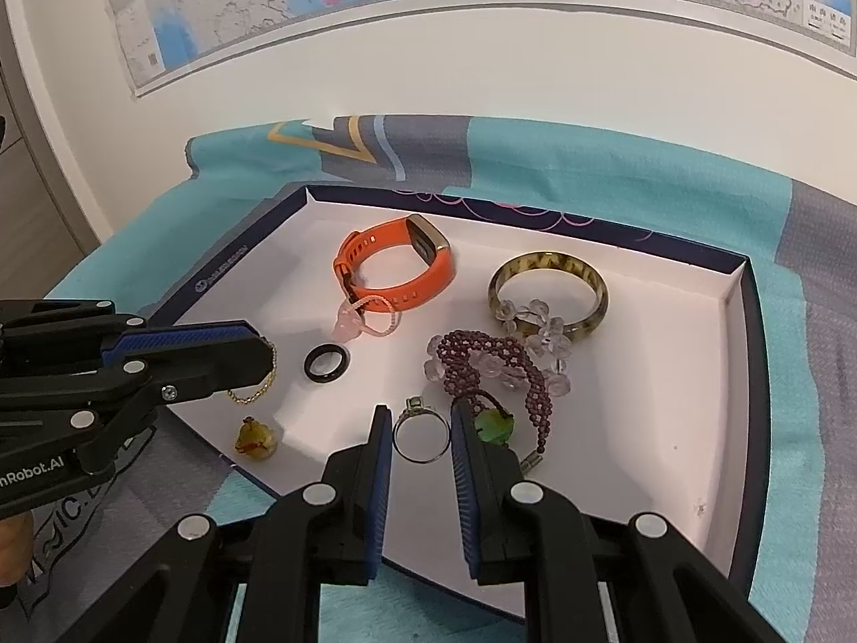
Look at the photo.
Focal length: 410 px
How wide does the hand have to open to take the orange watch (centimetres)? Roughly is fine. 6
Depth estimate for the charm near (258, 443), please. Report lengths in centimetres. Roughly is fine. 16
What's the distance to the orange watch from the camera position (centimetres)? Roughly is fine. 23
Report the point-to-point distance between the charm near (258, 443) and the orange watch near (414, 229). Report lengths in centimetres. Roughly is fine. 14
